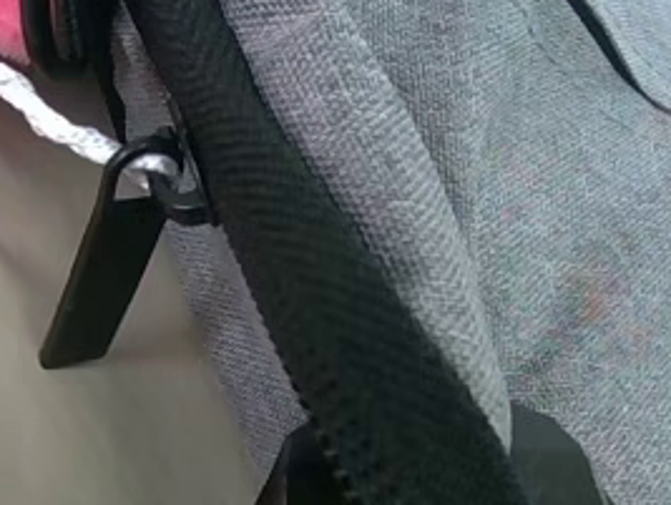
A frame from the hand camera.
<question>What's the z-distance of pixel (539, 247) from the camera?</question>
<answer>Somewhere near 4.4 in.</answer>
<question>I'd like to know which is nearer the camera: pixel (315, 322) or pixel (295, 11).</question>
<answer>Pixel (315, 322), I think.</answer>
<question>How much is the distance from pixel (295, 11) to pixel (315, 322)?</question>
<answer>Best guess: 1.5 in.</answer>
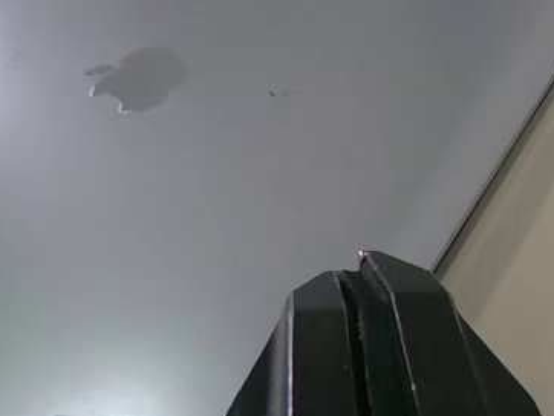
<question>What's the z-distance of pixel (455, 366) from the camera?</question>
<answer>Somewhere near 2.5 in.</answer>
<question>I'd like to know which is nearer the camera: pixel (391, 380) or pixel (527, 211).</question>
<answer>Pixel (391, 380), I think.</answer>
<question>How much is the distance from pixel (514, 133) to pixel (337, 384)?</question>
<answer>Best guess: 4.4 in.</answer>
